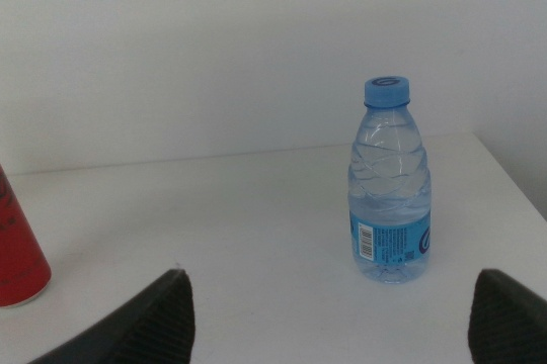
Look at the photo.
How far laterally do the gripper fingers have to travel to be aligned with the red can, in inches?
left 10.1
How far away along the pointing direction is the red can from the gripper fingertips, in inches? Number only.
9.6
